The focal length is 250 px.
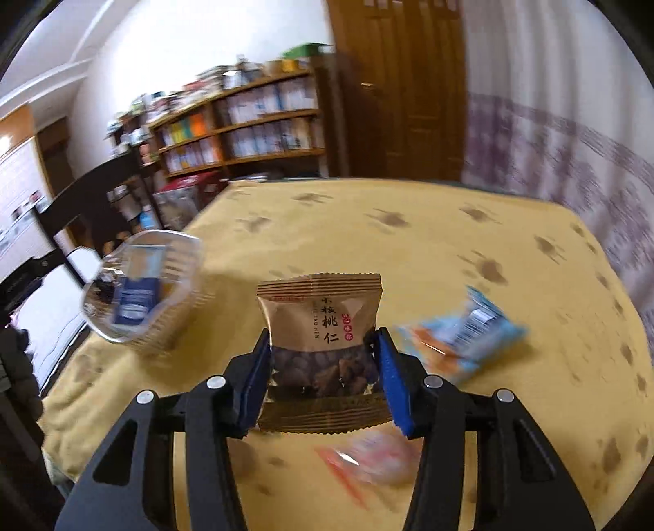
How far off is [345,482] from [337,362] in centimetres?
10.2

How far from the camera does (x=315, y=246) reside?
13.47 inches

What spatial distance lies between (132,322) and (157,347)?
0.140 ft

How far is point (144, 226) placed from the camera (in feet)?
7.72

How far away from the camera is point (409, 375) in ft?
0.26

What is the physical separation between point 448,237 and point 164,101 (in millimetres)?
2203

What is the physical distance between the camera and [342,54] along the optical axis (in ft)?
3.62

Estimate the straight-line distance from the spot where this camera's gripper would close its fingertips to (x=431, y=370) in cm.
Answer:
10.4

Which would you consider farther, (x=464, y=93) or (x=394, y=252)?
(x=464, y=93)

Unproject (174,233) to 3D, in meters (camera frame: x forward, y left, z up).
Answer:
(0.286, 0.199, 0.047)

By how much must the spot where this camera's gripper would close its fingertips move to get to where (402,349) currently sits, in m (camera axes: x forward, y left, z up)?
(0.074, -0.065, -0.034)

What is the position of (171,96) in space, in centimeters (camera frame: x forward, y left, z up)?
(134.1, 120.0, 134.4)

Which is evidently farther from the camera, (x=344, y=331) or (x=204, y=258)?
(x=204, y=258)

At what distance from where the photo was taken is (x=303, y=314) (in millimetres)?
107

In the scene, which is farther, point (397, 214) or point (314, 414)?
point (397, 214)

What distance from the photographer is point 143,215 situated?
2324 millimetres

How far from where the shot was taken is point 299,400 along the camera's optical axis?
0.09 meters

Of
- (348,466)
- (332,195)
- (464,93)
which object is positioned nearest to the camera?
(348,466)

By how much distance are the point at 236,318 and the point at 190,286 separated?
62 mm

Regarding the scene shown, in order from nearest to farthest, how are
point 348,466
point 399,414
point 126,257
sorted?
1. point 399,414
2. point 348,466
3. point 126,257

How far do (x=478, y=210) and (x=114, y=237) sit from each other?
0.91m

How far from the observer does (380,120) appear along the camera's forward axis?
1.34 m

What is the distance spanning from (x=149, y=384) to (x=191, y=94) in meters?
1.93

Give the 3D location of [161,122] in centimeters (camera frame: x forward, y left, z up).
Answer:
(149.5, 136.1, 121.6)

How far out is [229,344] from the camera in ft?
0.79

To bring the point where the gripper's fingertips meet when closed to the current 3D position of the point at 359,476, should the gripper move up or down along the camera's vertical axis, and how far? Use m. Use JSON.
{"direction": "down", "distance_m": 0.097}

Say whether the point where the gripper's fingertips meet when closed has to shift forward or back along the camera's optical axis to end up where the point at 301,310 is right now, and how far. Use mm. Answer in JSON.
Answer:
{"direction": "back", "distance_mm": 21}
